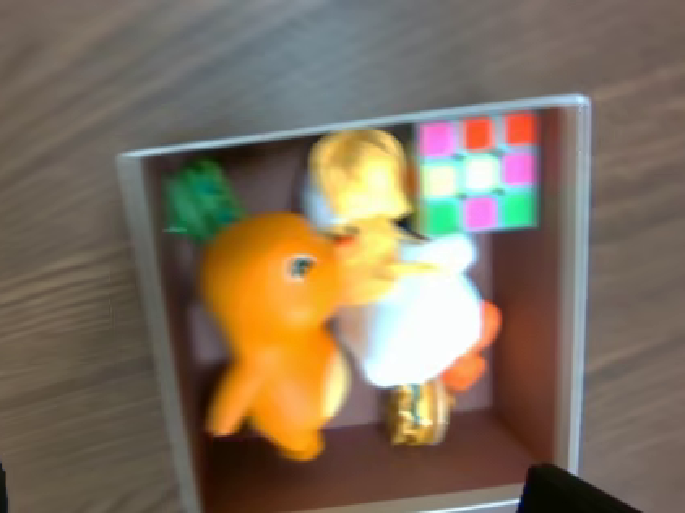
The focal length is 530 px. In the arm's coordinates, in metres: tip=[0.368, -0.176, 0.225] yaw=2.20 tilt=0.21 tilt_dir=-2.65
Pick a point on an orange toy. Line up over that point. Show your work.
Orange toy: at (270, 275)
Where the gripper would land: (254, 294)
Error right in the picture ≈ 0.006 m
Error up in the picture ≈ 0.009 m
Picture right, in the arm's axes = (cos(yaw), sin(yaw)) = (cos(2.20), sin(2.20)) = (-0.589, 0.808)
Picture up, in the arm's axes = (-sin(yaw), cos(yaw)) = (-0.808, -0.589)
Move = error right · picture right + error up · picture up = 0.006 · (-0.589, 0.808) + 0.009 · (-0.808, -0.589) = (-0.011, 0.000) m
Goal = tip + move = (0.368, -0.176) + (-0.011, 0.000) = (0.357, -0.176) m
Length of the move = √((-0.011)² + 0.000²) = 0.011 m
Lined up before moving (within 0.02 m)? 0.011 < 0.02, so yes
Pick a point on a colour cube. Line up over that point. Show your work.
Colour cube: at (476, 151)
Where the gripper would land: (254, 294)
Error right in the picture ≈ 0.106 m
Error up in the picture ≈ 0.062 m
Picture right, in the arm's axes = (cos(yaw), sin(yaw)) = (cos(2.20), sin(2.20)) = (-0.589, 0.808)
Picture up, in the arm's axes = (-sin(yaw), cos(yaw)) = (-0.808, -0.589)
Move = error right · picture right + error up · picture up = 0.106 · (-0.589, 0.808) + 0.062 · (-0.808, -0.589) = (-0.113, 0.049) m
Goal = tip + move = (0.368, -0.176) + (-0.113, 0.049) = (0.255, -0.127) m
Length of the move = √((-0.113)² + 0.049²) = 0.123 m
Lined up before moving (within 0.02 m)? 0.123 ≥ 0.02, so no
